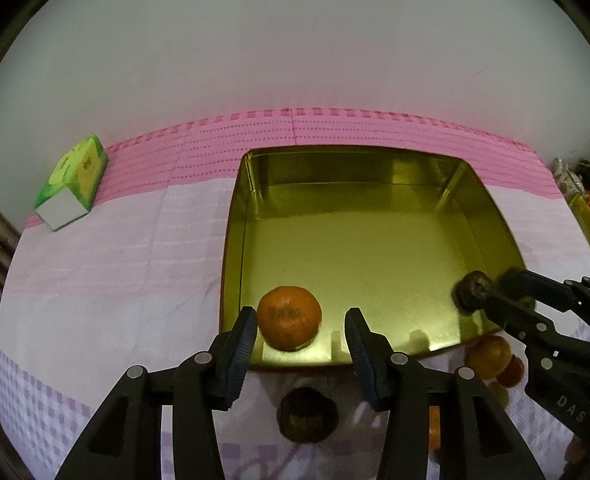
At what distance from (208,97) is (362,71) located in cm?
23.8

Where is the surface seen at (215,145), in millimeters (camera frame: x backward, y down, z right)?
(-286, -127, -107)

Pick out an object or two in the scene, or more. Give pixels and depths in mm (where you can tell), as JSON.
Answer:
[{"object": "orange mandarin", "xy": [289, 317], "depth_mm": 133}, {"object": "green tissue box", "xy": [71, 182]}]

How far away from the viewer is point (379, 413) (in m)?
0.123

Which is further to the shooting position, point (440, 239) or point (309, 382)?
point (440, 239)

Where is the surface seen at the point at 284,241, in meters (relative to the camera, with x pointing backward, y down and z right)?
(-0.201, 0.001, -0.009)

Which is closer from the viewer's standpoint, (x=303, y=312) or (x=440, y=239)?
(x=303, y=312)

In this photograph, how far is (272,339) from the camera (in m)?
0.133

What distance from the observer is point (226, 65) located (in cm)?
26.4

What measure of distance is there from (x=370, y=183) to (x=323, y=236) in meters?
0.086

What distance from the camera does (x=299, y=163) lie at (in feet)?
0.700

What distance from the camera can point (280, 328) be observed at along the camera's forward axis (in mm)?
130

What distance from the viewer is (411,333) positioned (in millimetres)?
154

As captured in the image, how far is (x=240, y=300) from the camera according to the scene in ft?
0.566

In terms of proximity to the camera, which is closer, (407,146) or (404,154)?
(404,154)

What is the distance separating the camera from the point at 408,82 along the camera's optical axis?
0.937 ft

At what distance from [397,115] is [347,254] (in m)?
0.290

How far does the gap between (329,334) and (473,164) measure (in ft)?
1.091
